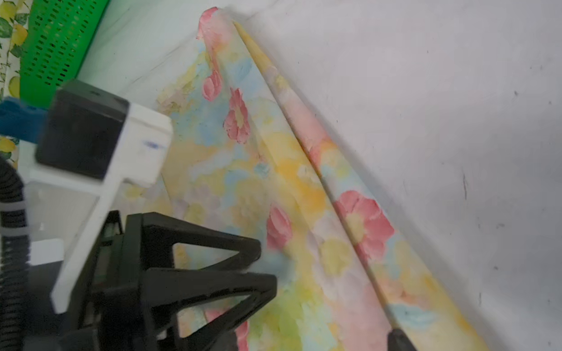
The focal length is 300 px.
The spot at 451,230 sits 0.168 m from the camera.
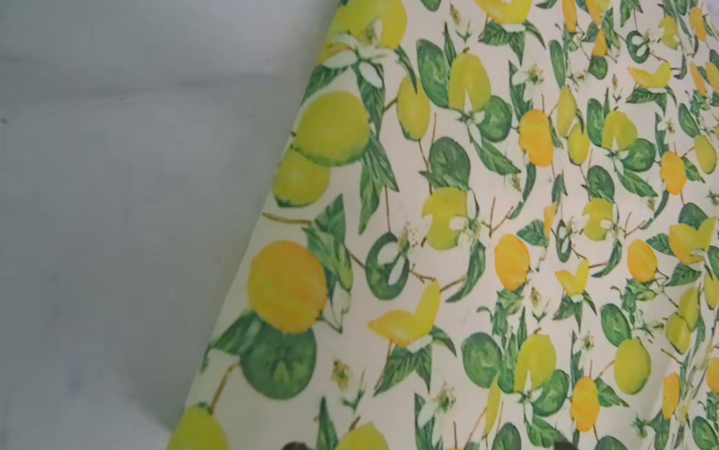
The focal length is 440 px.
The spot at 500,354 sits 0.170 m from the camera.
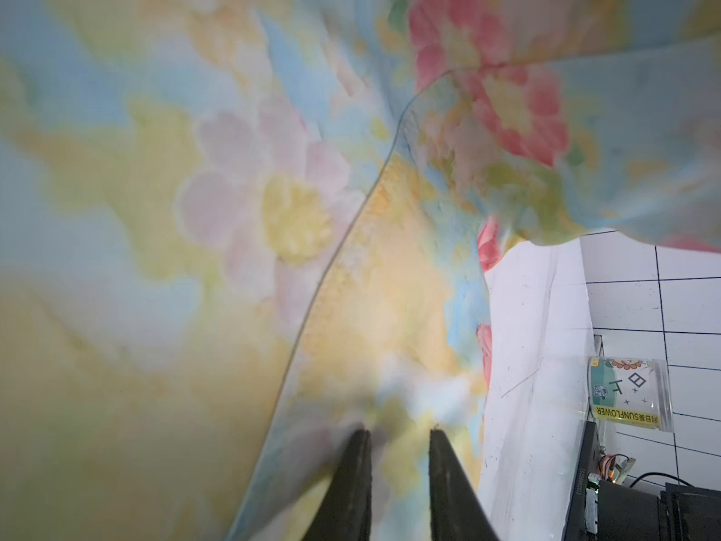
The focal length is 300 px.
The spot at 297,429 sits 0.082 m from the camera.
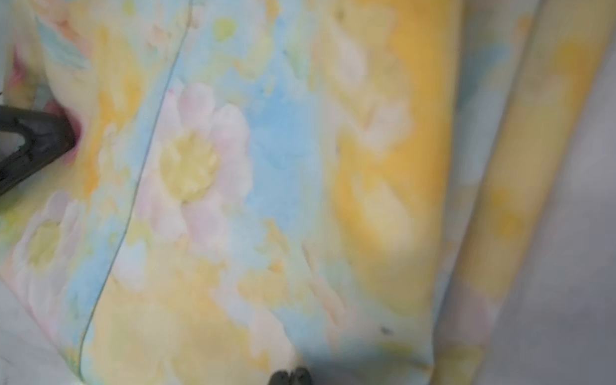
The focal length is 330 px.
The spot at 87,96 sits 0.144 m from the camera.
